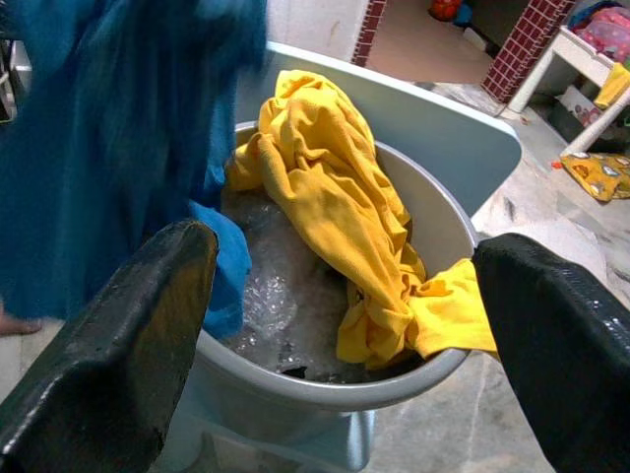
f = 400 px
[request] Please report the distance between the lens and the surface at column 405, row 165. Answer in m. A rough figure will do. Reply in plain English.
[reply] Looking through the camera, the surface at column 405, row 165 is about 0.49 metres away.
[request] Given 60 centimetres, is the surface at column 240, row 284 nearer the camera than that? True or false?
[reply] True
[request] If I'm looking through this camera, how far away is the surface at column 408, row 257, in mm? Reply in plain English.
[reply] The z-distance from the camera to the surface at column 408, row 257 is 492 millimetres.
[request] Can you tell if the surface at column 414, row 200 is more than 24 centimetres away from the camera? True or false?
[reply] True
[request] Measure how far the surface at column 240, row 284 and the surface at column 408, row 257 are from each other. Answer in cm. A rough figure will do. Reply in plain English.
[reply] The 3D distance between the surface at column 240, row 284 and the surface at column 408, row 257 comes to 25 centimetres.
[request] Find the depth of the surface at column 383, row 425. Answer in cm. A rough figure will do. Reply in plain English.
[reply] From where the picture was taken, the surface at column 383, row 425 is about 88 centimetres away.
